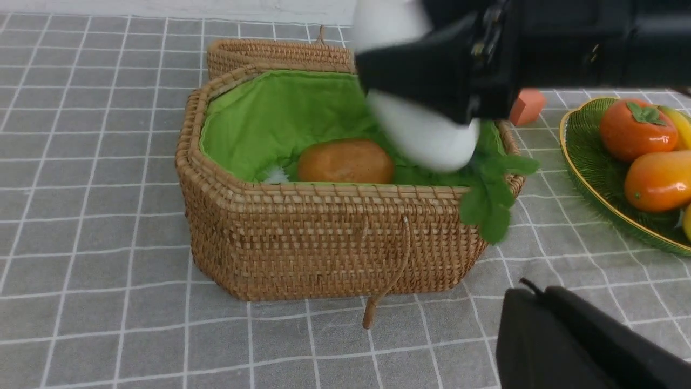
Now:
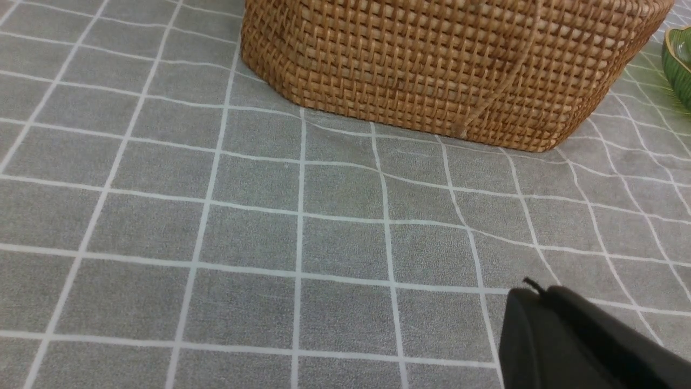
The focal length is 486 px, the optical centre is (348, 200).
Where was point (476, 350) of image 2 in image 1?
out of view
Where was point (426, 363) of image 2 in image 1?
out of view
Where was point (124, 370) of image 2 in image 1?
out of view
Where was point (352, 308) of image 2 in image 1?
out of view
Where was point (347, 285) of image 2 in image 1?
out of view
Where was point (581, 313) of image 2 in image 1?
on the gripper
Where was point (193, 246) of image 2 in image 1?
out of view
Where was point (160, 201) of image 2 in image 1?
out of view
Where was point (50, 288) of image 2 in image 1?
out of view
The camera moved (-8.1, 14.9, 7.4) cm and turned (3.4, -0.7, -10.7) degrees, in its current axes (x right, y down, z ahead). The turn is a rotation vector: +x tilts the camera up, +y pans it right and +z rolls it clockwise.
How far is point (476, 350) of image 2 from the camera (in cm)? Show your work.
Same point in image 1: out of view, so can't triangulate
Depth ~ 23.7 cm
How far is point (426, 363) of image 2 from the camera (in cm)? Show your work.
Same point in image 1: out of view, so can't triangulate
Depth ~ 22.5 cm
